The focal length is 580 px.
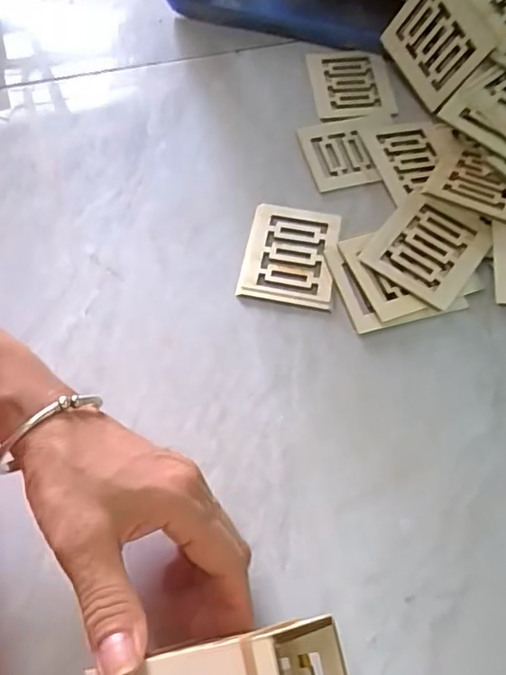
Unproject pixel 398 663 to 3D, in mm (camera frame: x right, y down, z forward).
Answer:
(74, 165, 301)

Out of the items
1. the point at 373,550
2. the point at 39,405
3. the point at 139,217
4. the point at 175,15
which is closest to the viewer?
the point at 39,405

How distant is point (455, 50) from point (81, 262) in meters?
0.320

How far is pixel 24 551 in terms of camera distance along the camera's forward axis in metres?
0.314

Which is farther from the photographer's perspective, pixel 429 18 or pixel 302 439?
pixel 429 18

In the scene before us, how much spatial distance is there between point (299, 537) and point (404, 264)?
0.191m

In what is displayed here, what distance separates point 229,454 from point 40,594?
0.409 ft

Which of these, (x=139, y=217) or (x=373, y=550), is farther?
(x=139, y=217)

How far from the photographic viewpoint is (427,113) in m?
0.466

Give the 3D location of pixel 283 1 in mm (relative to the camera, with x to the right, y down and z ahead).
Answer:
(28, -304, 518)

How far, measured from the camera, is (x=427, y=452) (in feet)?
1.135

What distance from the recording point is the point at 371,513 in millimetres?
331

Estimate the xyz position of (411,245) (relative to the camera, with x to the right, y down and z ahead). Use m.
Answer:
(0.110, -0.064, 0.403)

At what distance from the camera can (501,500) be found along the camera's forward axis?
331 millimetres

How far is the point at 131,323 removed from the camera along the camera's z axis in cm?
38.6

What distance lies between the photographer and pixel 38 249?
1.327ft

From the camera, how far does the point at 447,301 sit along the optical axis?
15.20 inches

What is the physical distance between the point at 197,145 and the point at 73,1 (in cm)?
20.6

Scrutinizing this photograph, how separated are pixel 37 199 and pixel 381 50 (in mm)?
317

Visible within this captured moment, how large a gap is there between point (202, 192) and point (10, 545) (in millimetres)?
270

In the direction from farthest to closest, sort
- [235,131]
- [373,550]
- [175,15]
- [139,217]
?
[175,15] > [235,131] > [139,217] > [373,550]

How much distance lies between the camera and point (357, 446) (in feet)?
1.143

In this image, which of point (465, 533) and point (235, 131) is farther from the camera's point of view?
point (235, 131)
